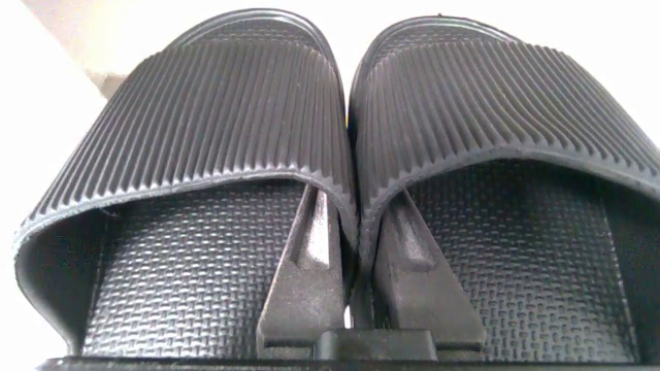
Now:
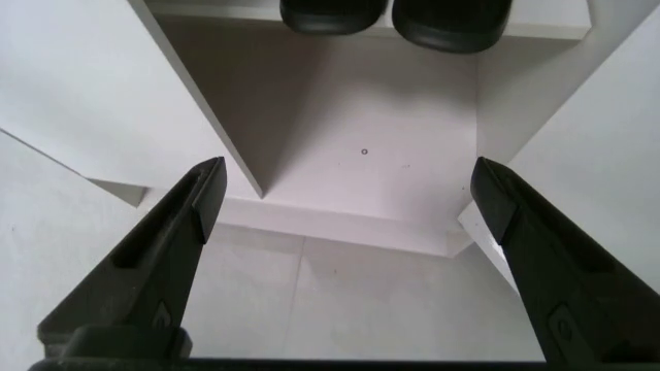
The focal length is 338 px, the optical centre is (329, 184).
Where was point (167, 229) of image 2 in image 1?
on the gripper
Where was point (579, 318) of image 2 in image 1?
on the gripper
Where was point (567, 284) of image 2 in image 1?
on the gripper
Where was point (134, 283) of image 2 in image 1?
on the gripper
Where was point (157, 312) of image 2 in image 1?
on the gripper
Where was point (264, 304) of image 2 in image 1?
out of view
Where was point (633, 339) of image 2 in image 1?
on the gripper
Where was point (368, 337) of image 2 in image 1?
out of view
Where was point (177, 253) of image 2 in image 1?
on the gripper
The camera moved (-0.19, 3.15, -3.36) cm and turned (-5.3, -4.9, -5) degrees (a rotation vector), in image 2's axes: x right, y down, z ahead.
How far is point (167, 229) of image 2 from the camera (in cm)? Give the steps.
Same point in image 1: it moves with the camera, so can't triangulate
Depth ≈ 8.8 cm
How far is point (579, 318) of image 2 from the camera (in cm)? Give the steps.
Same point in image 1: it moves with the camera, so can't triangulate
Depth ≈ 7.3 cm
